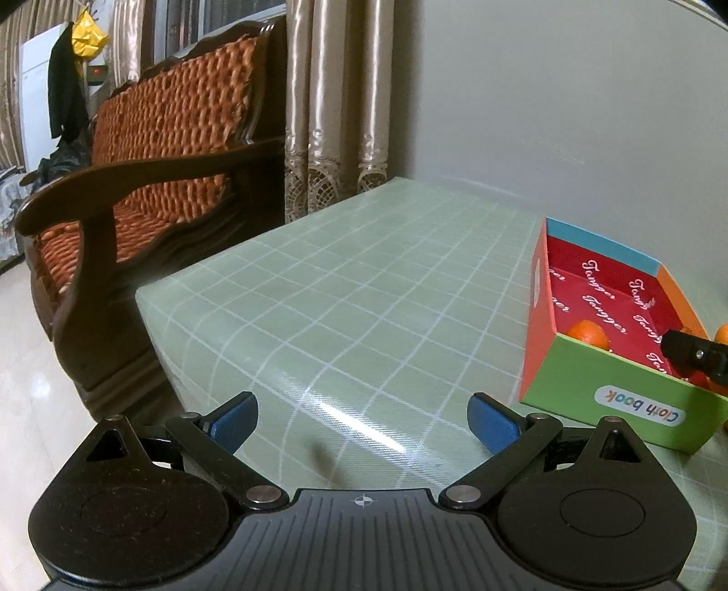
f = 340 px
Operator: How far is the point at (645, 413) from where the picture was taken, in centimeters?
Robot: 15.3cm
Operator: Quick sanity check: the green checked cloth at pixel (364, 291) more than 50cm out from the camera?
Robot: nope
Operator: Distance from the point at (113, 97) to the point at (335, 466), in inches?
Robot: 76.7in
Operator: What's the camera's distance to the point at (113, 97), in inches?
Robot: 43.1in
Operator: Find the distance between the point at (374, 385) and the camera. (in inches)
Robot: 8.1in
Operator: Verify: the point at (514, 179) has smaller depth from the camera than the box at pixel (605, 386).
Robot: nope
